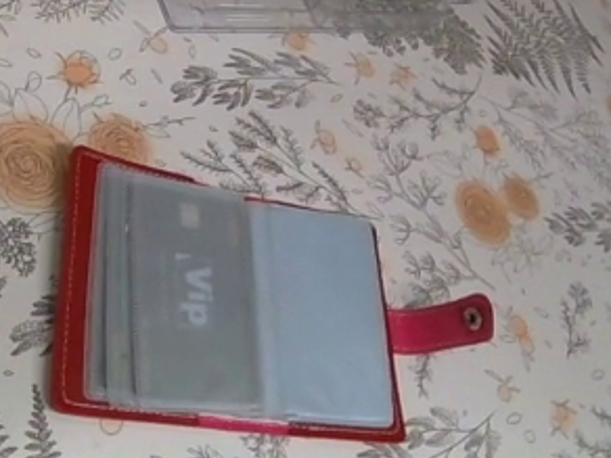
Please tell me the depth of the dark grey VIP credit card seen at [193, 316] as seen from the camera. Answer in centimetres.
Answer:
31.6
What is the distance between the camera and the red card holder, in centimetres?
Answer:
36.7
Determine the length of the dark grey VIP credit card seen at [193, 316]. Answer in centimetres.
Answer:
9.1
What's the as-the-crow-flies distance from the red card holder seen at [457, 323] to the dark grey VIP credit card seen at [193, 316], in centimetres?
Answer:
12.9
